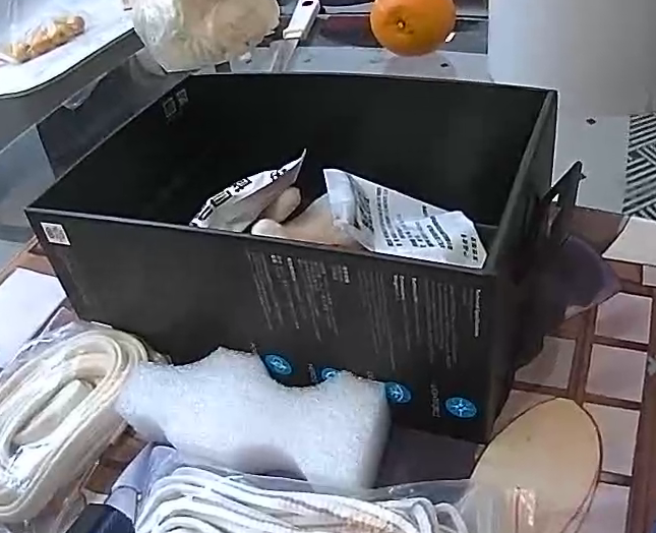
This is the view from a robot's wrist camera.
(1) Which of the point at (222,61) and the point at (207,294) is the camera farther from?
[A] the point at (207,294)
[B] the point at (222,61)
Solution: B
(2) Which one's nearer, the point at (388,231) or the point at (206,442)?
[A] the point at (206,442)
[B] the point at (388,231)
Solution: A
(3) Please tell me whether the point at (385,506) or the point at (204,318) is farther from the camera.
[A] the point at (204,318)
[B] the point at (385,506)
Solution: A
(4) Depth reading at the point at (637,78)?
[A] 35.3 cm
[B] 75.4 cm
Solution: A
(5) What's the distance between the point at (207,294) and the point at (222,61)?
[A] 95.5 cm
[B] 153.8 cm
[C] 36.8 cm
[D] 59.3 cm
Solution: C
